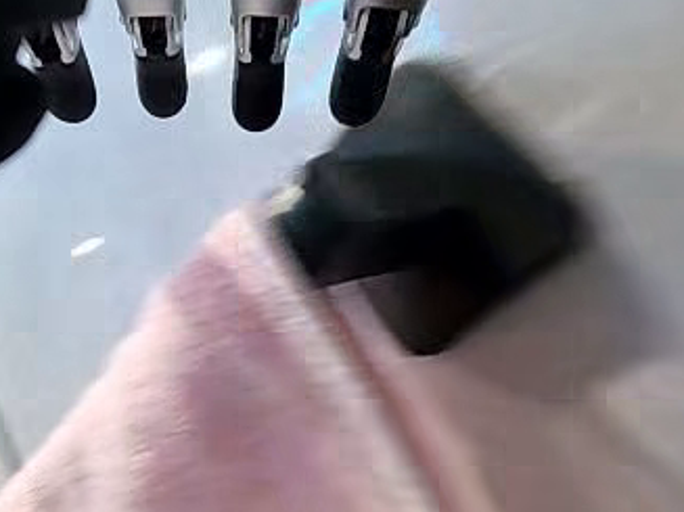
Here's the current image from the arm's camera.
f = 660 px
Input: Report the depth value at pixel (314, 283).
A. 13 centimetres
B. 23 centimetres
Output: B. 23 centimetres
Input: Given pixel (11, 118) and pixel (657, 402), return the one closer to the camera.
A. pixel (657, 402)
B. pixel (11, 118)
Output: B. pixel (11, 118)
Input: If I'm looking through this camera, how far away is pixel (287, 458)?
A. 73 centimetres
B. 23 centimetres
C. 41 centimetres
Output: B. 23 centimetres
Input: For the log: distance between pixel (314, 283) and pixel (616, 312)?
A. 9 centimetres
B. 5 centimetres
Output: A. 9 centimetres
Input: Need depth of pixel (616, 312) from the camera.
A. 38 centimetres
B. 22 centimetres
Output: B. 22 centimetres
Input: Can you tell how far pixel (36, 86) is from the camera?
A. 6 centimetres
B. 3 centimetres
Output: A. 6 centimetres
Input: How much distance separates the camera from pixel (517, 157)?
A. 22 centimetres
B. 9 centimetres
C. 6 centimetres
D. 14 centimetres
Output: A. 22 centimetres
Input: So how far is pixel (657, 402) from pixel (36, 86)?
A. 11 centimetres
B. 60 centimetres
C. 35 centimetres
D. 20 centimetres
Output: D. 20 centimetres
